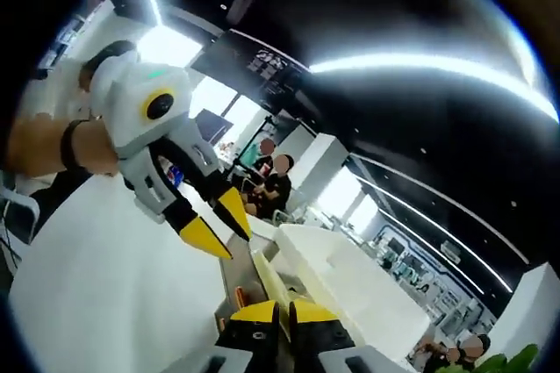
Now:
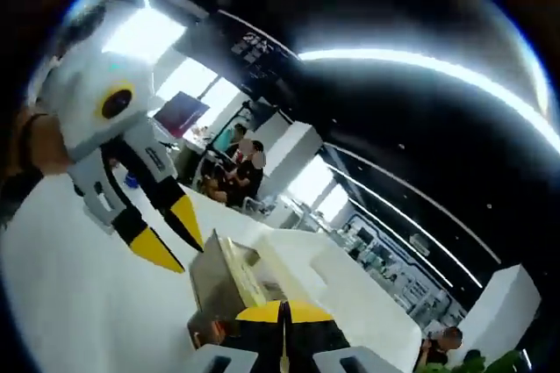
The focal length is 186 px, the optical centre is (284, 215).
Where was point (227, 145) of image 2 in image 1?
[254, 159]
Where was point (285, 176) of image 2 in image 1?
[314, 189]
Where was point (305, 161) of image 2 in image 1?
[333, 173]
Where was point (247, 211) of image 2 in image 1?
[276, 223]
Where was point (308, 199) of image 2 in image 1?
[338, 212]
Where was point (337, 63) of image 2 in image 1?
[352, 72]
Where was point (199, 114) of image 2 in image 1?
[224, 130]
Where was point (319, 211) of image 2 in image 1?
[349, 223]
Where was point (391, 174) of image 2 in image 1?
[417, 181]
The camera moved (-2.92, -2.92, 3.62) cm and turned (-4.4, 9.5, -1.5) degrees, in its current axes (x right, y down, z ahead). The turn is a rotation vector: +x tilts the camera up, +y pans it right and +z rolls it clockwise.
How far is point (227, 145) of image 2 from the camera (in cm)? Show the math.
Same point in image 1: (254, 159)
Lens distortion: too large to triangulate
Depth ~ 175.2 cm
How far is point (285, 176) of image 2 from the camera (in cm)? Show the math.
Same point in image 1: (314, 189)
Lens distortion: small
Without the rotation = (314, 189) rotated by (4.4, -9.5, 1.5) degrees = (284, 175)
Shift in x = 284 - 285 = -1 px, too small to triangulate
Depth ~ 447.9 cm
